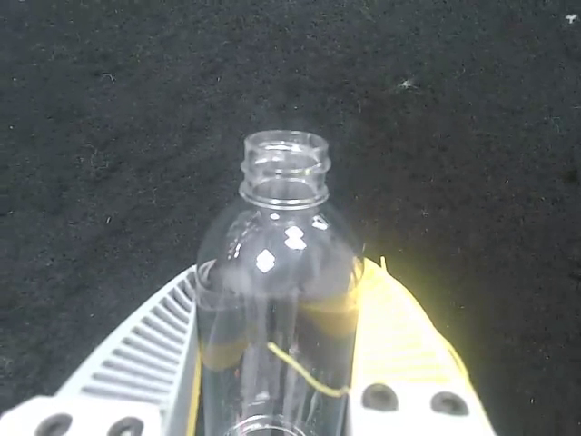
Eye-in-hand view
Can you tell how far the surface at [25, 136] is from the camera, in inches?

Depth: 8.2 in.

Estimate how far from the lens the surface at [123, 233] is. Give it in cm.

It's 19.6 cm away.

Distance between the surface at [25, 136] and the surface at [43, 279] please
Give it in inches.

That's roughly 2.9 in.

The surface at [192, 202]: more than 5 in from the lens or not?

Yes

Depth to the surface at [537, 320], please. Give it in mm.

Roughly 211 mm from the viewpoint.

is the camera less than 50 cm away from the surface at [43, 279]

Yes

